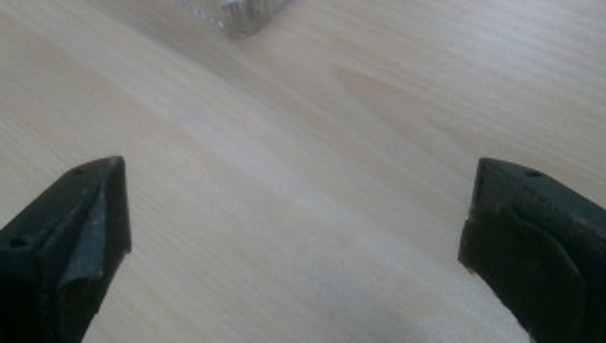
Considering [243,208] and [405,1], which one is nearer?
[243,208]

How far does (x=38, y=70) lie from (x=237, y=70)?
10.2 cm

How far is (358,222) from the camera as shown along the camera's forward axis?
16.8 cm

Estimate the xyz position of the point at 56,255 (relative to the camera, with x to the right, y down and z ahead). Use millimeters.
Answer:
(-37, 13, 64)

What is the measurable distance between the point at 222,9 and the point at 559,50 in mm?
154

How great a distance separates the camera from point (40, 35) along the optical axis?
8.77 inches

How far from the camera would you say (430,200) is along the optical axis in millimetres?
172

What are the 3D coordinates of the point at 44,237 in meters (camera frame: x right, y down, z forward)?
(-0.038, 0.010, 0.063)

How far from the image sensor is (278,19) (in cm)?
22.3

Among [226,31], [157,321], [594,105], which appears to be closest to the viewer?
[157,321]

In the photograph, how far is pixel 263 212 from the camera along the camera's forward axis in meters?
0.170

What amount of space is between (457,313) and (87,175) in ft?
0.403

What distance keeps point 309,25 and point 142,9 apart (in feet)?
0.300

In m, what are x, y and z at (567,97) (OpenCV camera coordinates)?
(0.109, -0.031, 0.195)

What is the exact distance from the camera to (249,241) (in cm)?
16.5

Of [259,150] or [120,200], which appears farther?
[259,150]

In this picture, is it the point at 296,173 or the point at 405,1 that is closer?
the point at 296,173

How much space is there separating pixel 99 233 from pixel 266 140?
111mm

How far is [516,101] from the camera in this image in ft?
0.637

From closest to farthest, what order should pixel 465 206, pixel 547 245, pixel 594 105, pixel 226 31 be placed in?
pixel 547 245, pixel 465 206, pixel 594 105, pixel 226 31

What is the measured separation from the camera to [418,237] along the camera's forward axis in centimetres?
16.5

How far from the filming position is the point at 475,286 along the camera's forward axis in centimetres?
15.6

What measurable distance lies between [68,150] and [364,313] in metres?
0.138
